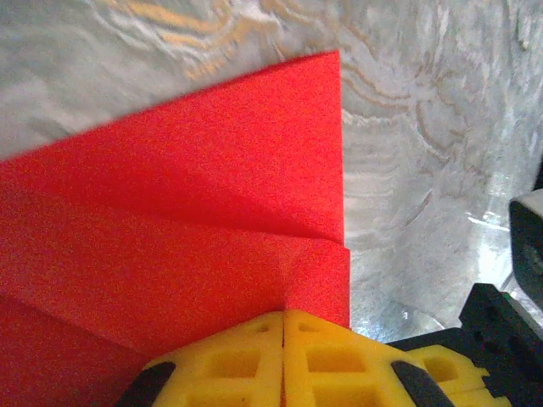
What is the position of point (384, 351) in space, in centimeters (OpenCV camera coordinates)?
(2.2, 3.0, 6.7)

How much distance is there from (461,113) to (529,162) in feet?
0.748

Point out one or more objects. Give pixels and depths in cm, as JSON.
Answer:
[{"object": "folded red paper", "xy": [213, 195], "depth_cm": 6.4}, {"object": "table", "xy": [170, 25], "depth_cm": 5.0}]

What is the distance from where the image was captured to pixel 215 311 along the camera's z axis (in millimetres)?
74

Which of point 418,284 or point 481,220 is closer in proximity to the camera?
point 418,284

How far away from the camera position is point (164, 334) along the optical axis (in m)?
0.067

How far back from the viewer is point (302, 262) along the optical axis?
0.088 meters

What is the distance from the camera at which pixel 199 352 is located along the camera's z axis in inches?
2.69

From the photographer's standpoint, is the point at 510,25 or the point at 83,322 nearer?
the point at 83,322

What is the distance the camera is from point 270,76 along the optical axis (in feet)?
0.209

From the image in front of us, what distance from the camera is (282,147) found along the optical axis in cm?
7.2

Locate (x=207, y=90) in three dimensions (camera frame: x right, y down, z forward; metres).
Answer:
(-0.012, -0.019, 0.057)

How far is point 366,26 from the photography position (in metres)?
0.083

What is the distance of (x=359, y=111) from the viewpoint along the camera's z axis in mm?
92

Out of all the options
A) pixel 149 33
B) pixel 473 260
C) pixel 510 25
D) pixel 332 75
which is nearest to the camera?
pixel 149 33

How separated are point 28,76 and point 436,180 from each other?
15.1cm

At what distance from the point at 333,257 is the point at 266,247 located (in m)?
0.028

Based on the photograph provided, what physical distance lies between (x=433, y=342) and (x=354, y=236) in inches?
2.45
